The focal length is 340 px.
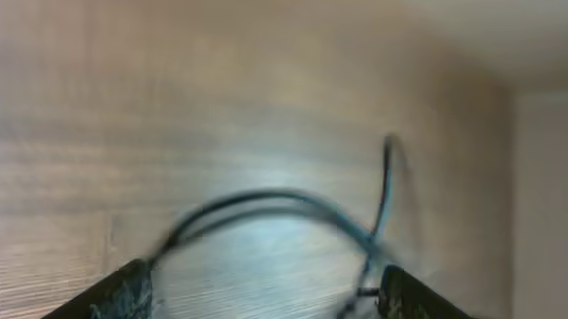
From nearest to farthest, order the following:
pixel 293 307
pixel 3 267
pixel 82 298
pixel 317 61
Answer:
pixel 82 298
pixel 3 267
pixel 293 307
pixel 317 61

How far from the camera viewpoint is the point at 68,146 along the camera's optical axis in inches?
8.04

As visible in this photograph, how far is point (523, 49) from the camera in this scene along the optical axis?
623 mm

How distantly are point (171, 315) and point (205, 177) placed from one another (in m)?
0.105

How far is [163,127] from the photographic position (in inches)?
9.71

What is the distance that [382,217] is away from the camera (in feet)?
1.473

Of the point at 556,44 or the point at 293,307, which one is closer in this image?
the point at 293,307

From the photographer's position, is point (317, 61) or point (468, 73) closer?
point (317, 61)

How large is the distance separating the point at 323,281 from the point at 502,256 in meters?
0.632

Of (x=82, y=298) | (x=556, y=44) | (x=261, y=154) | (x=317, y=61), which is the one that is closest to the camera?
(x=82, y=298)

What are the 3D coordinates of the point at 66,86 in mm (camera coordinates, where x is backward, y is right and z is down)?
(-204, -135, -45)

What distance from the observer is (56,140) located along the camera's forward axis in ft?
0.656

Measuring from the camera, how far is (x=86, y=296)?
6.8 cm

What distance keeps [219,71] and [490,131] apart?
2.247ft

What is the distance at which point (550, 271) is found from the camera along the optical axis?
811 mm

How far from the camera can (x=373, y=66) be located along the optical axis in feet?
1.440

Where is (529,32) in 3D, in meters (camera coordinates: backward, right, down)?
(-0.557, 0.395, -0.205)

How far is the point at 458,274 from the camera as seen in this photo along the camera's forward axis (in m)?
0.617

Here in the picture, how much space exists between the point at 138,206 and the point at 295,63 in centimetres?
20.3

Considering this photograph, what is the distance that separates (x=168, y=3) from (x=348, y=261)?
0.320m

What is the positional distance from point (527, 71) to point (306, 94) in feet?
2.035

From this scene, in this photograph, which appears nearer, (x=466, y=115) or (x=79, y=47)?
(x=79, y=47)

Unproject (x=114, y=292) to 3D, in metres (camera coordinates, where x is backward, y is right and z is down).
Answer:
(-0.072, -0.036, 0.029)
